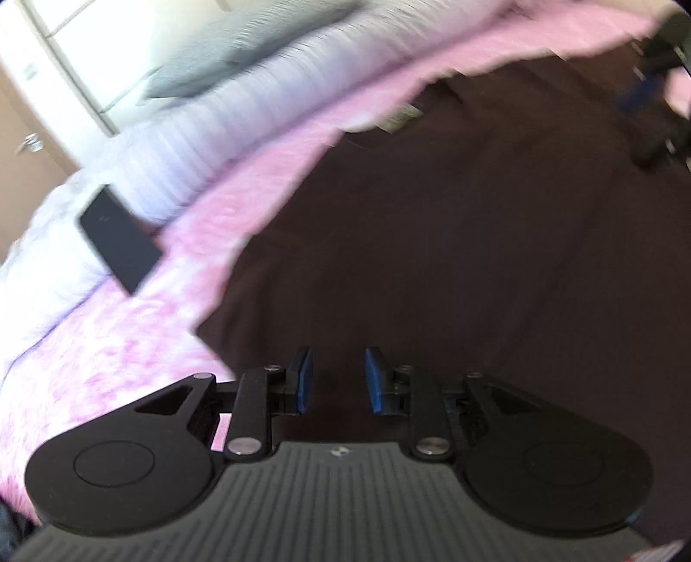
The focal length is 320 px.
Quick one: depth of pixel <402, 267> (cm)? Answer in a sentence.
Its depth is about 20.5 cm.
Kindly provide the distance between the brown shirt located at <454, 259> and the pink bed located at <108, 346>. Answer in cm. Tell me briefly.
approx 37.7 cm
Which sits in front relative to the camera, the brown shirt located at <454, 259> or the pink bed located at <108, 346>? Answer in a sentence.
It's the brown shirt.
Please tell me whether pixel <389, 292> or pixel <217, 254> is farther from the camera. Answer in a sentence.
Pixel <217, 254> is further away.
How far away from the viewer does pixel <580, 263> sit (cm)? Tell me briefly.
15.3 cm, roughly.
